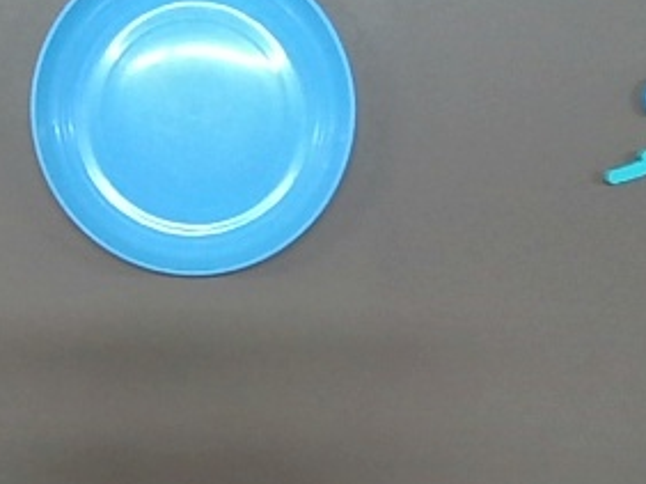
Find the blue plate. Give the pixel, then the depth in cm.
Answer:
(191,111), 56.3 cm

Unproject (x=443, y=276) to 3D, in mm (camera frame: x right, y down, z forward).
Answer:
(78, 24, 605)

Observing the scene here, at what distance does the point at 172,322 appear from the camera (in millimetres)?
584

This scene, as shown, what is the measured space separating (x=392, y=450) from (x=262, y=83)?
26.3cm

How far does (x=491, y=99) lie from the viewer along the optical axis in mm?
594

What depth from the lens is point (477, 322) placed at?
612mm

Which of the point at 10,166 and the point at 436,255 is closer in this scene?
the point at 10,166

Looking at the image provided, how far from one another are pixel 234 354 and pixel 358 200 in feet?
0.428

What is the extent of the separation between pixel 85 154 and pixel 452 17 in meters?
0.247

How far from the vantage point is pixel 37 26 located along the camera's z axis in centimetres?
54.9

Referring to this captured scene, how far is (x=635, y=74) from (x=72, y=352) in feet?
1.340

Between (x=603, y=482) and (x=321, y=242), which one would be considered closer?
(x=321, y=242)

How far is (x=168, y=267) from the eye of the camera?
1.844 feet

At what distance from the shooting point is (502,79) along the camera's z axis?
1.944 feet

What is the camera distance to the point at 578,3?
1.945 ft

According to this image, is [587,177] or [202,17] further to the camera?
[587,177]

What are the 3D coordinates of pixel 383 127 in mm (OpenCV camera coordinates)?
(37, -73, 587)

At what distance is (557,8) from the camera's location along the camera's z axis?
0.591 m
